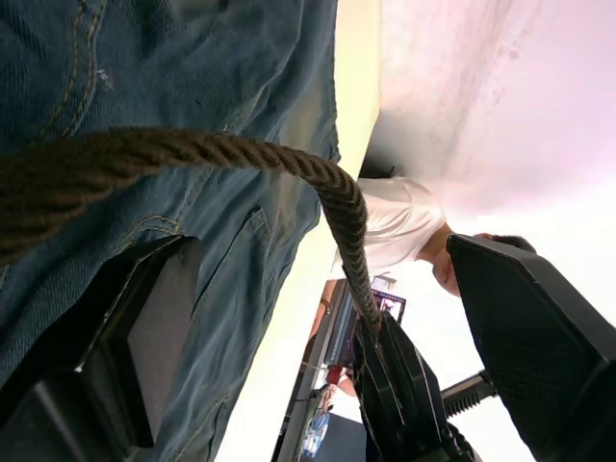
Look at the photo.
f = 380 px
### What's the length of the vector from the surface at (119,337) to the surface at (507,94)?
~0.819 metres.

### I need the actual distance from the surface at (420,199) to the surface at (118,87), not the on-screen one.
~0.825 metres.

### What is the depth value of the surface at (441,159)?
~0.949 metres.

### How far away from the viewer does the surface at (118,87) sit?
~0.125 metres.

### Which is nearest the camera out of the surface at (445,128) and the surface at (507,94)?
The surface at (507,94).

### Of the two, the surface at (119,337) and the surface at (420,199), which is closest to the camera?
The surface at (119,337).

